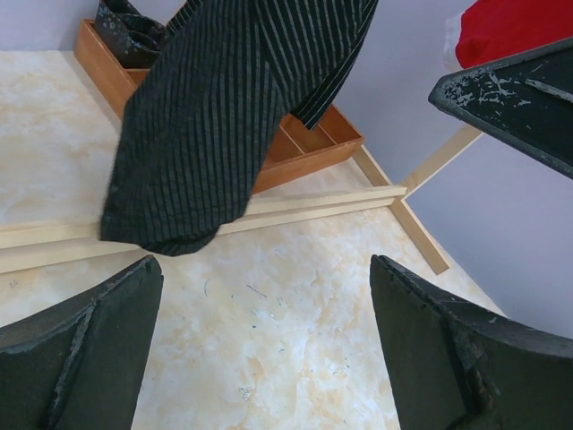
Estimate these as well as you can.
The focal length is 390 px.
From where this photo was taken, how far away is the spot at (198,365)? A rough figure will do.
12 inches

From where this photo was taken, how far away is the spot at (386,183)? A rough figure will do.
25 inches

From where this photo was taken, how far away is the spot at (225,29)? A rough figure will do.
8 inches

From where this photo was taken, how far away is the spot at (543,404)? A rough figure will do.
2 inches

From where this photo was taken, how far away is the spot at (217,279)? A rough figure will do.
15 inches

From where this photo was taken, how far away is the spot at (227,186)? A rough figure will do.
10 inches

